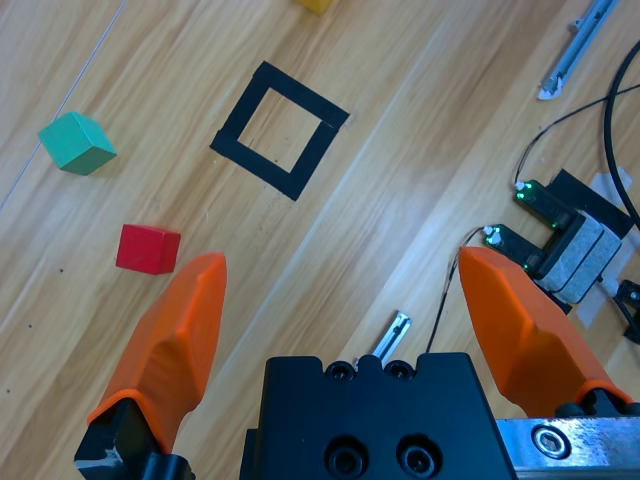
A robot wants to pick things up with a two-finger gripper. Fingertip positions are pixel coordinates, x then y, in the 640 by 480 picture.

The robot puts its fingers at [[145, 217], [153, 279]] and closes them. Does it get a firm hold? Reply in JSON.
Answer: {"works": true}

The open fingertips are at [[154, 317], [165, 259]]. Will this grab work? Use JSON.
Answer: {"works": false, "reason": "finger_hits_object"}

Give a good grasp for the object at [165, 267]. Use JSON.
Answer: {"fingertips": [[144, 290], [165, 206]]}

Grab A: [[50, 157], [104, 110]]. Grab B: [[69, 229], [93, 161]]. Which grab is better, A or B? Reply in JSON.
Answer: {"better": "A", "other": "finger_hits_object"}

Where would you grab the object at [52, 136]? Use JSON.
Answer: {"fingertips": [[83, 184], [107, 116]]}

